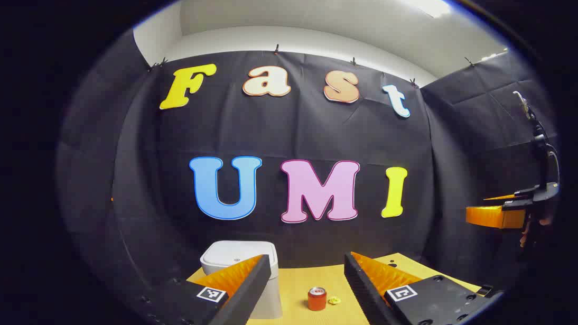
| camera depth of the small yellowish paper wad seen at (x=334, y=300) | 15.1 in |
| the surface at (x=423, y=282) vs the surface at (x=208, y=188) closest | the surface at (x=423, y=282) |
| the surface at (x=326, y=249) camera depth | 28.2 in |
| camera-to-surface at (x=281, y=168) distance | 28.5 in |
| the surface at (x=323, y=300) vs the surface at (x=258, y=216) farther | the surface at (x=258, y=216) |
| depth to the surface at (x=407, y=242) | 28.2 in |
| 3D dist the surface at (x=258, y=216) to the small yellowish paper wad seen at (x=334, y=300) | 20.0 in |
